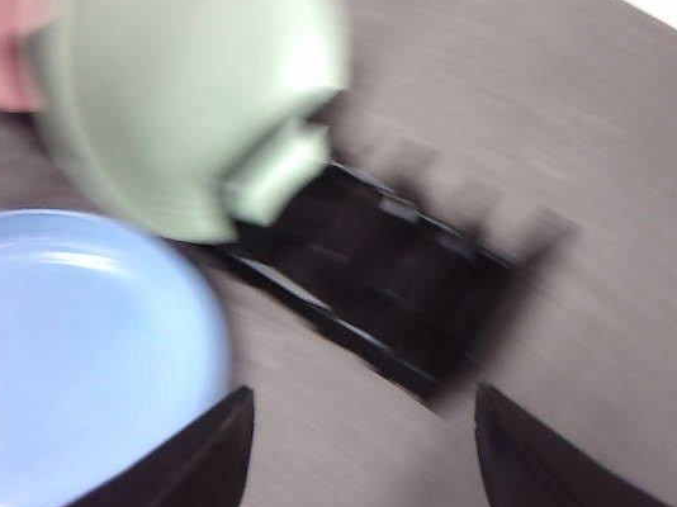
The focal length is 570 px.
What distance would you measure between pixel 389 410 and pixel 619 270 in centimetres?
21.0

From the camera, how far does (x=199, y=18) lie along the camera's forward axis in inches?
13.17

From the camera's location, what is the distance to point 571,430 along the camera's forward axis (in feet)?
1.14

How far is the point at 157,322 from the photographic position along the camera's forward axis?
0.33 metres

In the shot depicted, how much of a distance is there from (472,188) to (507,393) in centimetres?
16.0

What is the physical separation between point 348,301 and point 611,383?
0.607ft

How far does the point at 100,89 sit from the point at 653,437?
37.7cm

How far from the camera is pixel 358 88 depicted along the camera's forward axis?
467 mm

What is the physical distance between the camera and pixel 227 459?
0.10 m

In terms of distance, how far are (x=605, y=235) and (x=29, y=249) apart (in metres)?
0.39

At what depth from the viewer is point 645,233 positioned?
438 mm

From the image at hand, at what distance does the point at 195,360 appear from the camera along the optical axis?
31.5cm

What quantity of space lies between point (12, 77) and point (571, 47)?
1.527ft

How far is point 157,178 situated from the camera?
322 mm

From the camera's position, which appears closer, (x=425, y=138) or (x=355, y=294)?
(x=355, y=294)

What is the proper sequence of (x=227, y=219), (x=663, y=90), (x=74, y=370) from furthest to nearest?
(x=663, y=90) → (x=227, y=219) → (x=74, y=370)

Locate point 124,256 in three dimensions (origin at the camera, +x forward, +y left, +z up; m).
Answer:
(0.342, 0.125, -0.002)

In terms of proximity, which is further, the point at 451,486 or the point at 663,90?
the point at 663,90

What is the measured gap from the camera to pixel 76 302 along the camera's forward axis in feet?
1.09

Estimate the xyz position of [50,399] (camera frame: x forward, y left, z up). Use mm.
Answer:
(305, 150, -77)

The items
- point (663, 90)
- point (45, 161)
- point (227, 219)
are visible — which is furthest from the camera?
point (663, 90)

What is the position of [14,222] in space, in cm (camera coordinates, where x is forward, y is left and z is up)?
(34.6, 18.9, 1.8)

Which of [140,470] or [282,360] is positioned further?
[282,360]
